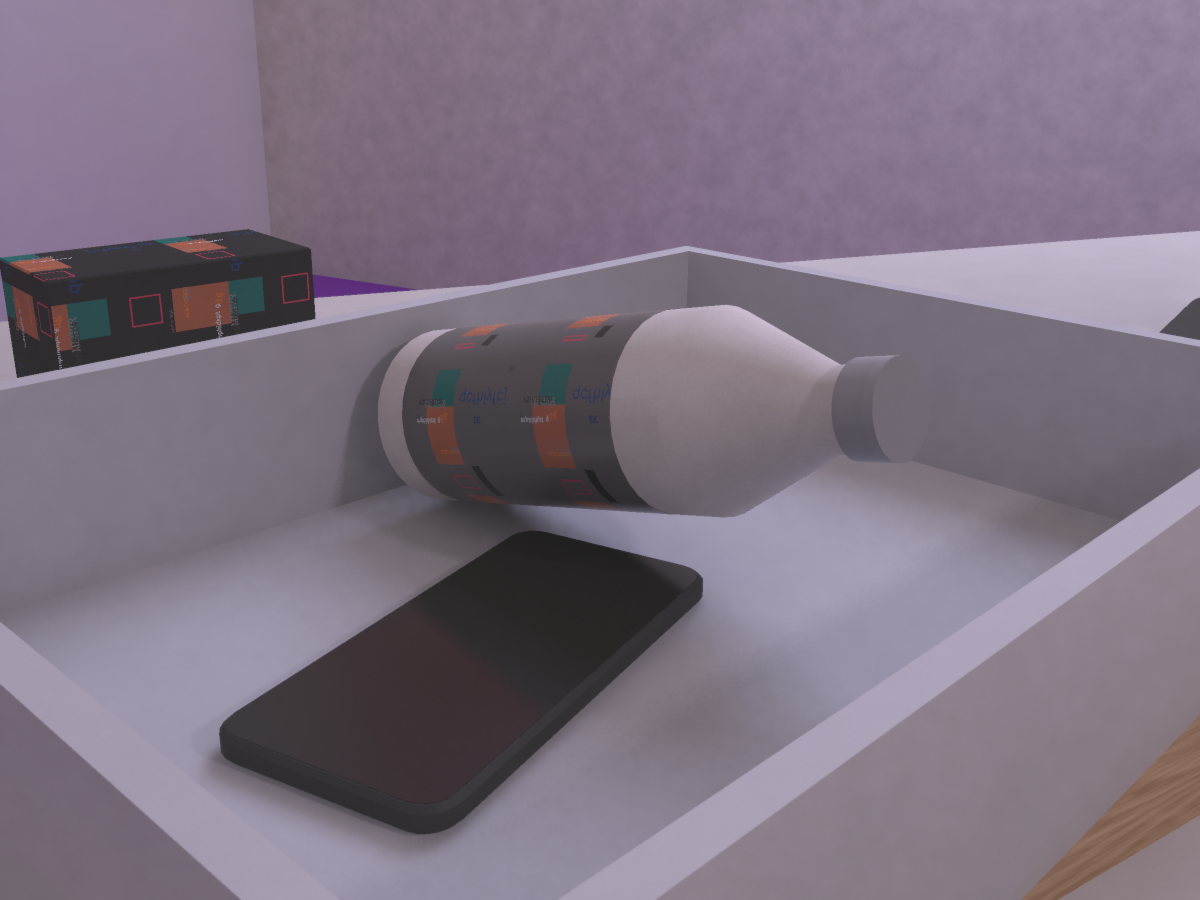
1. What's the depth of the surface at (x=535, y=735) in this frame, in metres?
0.324 m
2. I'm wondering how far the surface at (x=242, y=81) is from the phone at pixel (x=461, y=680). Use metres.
4.154 m
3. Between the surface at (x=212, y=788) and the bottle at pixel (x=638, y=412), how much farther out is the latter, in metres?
0.061 m
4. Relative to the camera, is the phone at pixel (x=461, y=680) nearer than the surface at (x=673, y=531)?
yes
